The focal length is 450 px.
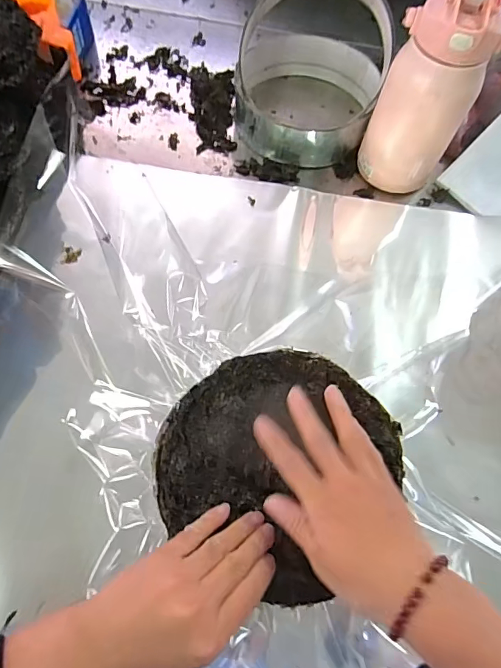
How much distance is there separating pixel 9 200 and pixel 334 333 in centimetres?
39.2

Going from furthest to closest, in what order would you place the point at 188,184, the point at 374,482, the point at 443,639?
the point at 188,184
the point at 374,482
the point at 443,639

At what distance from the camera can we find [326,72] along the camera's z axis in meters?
0.669

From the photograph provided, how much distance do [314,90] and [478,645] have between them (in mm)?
695

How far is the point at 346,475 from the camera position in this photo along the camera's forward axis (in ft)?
1.071

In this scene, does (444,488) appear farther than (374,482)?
Yes

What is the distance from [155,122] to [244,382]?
445mm

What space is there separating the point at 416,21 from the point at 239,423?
1.434ft

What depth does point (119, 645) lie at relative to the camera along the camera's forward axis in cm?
26.1

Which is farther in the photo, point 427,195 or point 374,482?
point 427,195

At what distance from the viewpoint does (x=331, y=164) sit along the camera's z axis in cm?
61.9

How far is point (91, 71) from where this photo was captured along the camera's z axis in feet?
2.195

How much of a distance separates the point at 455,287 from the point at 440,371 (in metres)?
0.116

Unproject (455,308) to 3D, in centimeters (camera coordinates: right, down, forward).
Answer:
(24.0, -3.0, 53.8)

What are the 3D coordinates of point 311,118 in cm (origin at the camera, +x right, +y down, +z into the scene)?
(8.8, -31.2, 66.3)

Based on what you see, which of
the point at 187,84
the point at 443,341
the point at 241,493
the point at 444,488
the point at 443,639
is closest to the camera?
the point at 443,639

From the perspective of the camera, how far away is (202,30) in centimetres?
72.7

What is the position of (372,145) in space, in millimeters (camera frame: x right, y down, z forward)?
(155, -240, 585)

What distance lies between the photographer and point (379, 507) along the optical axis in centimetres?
30.7

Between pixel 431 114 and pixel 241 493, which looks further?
pixel 431 114

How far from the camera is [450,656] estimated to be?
249 mm

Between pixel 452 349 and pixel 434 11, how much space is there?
34.1cm

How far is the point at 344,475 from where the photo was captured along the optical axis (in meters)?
0.326
